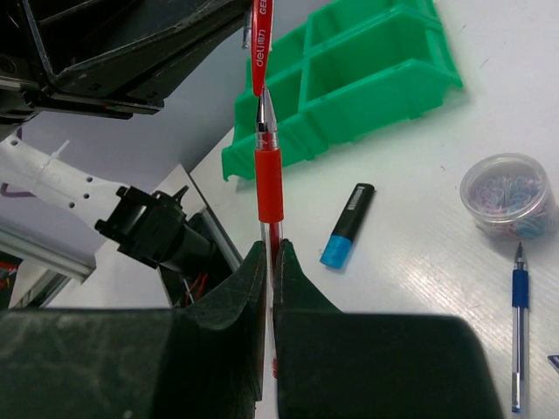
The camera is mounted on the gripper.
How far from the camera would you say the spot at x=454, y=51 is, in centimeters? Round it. Measured from the camera, the spot at x=454, y=51 is 44 centimeters away.
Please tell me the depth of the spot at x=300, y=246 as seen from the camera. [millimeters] The depth of the spot at x=300, y=246 is 414 millimeters.
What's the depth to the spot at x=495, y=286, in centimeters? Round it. From the viewpoint of this photo, the spot at x=495, y=286 is 27 centimeters away.
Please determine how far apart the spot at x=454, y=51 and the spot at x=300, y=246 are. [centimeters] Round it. The 3D distance between the spot at x=454, y=51 and the spot at x=300, y=246 comes to 32 centimeters.
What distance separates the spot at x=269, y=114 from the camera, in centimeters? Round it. From where the picture was taken, the spot at x=269, y=114 is about 12 centimeters away.
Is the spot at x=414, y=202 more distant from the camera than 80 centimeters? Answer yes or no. No
